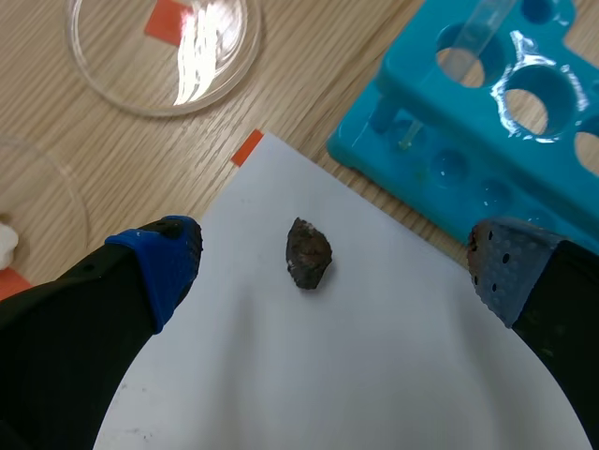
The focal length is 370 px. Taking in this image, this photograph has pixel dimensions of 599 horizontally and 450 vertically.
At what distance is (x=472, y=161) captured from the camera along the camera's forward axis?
153 mm

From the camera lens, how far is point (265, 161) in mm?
166

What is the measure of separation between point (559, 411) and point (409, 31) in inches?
6.38

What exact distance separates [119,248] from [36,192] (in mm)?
115

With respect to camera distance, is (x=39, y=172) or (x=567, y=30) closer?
(x=567, y=30)

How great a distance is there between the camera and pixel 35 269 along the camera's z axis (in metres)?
0.159

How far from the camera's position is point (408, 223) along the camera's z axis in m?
0.163

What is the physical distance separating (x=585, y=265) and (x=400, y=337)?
0.305 ft

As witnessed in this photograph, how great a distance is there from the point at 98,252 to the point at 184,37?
133 millimetres

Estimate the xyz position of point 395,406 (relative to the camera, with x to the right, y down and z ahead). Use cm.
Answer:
(3.9, 7.3, 15.3)

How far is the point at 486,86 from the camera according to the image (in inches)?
3.75

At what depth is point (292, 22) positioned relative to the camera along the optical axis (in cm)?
17.5

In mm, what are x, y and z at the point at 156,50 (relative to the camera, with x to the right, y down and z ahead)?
(-69, -86, 172)

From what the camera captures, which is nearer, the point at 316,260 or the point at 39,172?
the point at 316,260

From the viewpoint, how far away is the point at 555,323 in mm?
82

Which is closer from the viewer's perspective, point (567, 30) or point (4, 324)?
point (4, 324)

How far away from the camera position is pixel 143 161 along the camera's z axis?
16.6cm

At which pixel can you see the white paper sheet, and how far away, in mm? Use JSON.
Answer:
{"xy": [375, 376], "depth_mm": 155}
